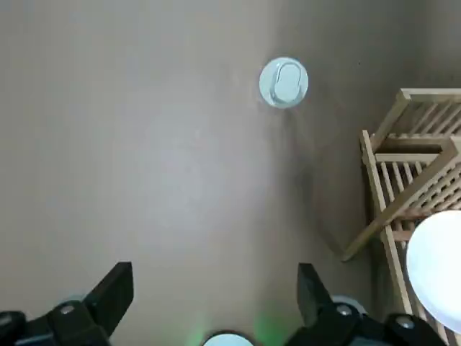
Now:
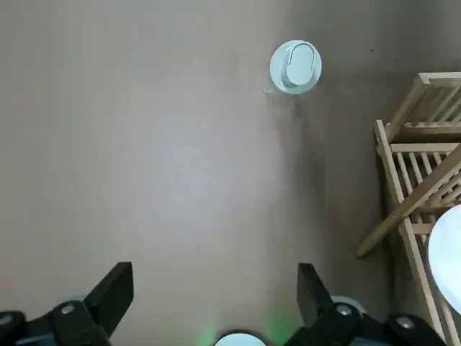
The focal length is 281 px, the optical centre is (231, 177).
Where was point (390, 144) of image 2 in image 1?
[375, 154]
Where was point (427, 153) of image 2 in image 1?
[409, 163]
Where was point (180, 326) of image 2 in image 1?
[170, 327]
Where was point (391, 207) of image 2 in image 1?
[374, 214]
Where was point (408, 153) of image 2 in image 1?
[391, 162]
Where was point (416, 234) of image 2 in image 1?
[396, 241]
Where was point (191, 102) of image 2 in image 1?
[185, 110]
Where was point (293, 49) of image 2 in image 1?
[281, 68]
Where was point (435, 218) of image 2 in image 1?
[414, 226]
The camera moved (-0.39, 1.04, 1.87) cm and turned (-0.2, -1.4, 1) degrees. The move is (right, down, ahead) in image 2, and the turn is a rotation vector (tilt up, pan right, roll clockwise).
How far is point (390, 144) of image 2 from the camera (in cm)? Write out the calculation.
Match in image 1: (375, 154)
Lens distortion: small
With the camera's turn undone = (375, 154) rotated by (0.2, 1.4, -1) degrees = (383, 150)
Shift in x = 383 - 390 = -7 px, too small to triangulate
Depth: about 53.1 cm
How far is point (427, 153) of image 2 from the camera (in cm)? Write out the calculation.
Match in image 1: (409, 163)
Lens distortion: small
With the camera's turn undone = (409, 163) rotated by (0.2, 1.4, -1) degrees = (419, 159)
Shift in x = 419 - 427 = -8 px, too small to triangulate
Depth: about 51.8 cm
